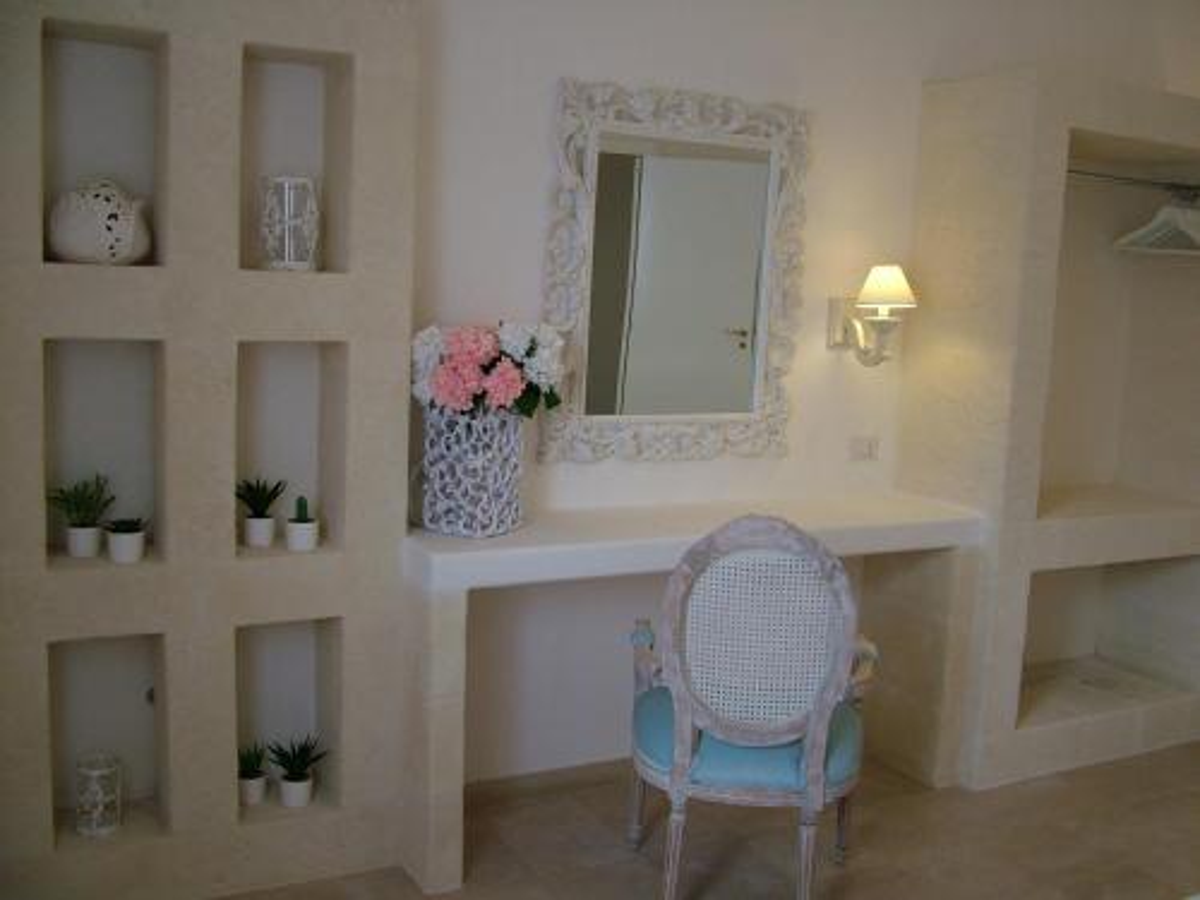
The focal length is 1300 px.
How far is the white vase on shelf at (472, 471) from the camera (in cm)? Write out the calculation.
Edge pixels: (473, 414), (472, 538)
Actual size ≈ 29.4 cm
Size in the image = √((473 − 472)² + (538 − 414)²) = 124 px
Distance from the camera = focal length × actual size / size in the image = 1300 × 29.4 / 124 = 308.2 cm
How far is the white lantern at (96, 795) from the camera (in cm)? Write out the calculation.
Edge pixels: (99, 755), (99, 835)
Actual size ≈ 18.0 cm
Size in the image = 835 − 755 = 80 px
Distance from the camera = focal length × actual size / size in the image = 1300 × 18.0 / 80 = 292.5 cm
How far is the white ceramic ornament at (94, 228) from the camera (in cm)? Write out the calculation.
Edge pixels: (47, 226), (150, 227)
Actual size ≈ 21.5 cm
Size in the image = √((150 − 47)² + (227 − 226)²) = 103 px
Distance from the camera = focal length × actual size / size in the image = 1300 × 21.5 / 103 = 271.4 cm
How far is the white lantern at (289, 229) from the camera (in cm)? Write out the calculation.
Edge pixels: (288, 175), (288, 269)
Actual size ≈ 21.4 cm
Size in the image = 269 − 175 = 94 px
Distance from the camera = focal length × actual size / size in the image = 1300 × 21.4 / 94 = 296.0 cm
